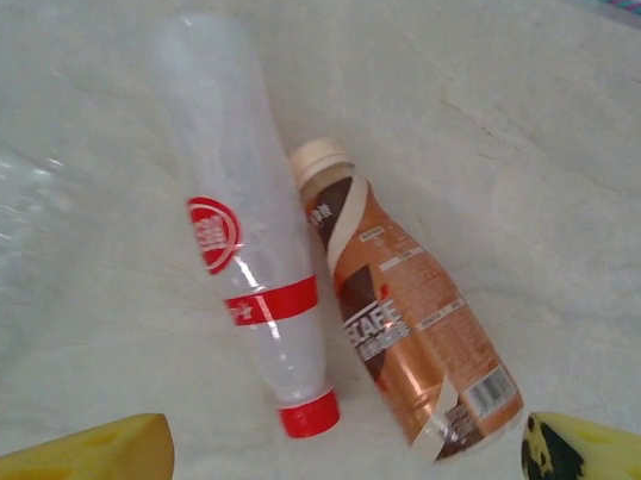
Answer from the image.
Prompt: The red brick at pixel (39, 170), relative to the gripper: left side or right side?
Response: No red brick visible.

Prompt: Give the pixel coordinates of a brown bottle.
Response: (411, 332)

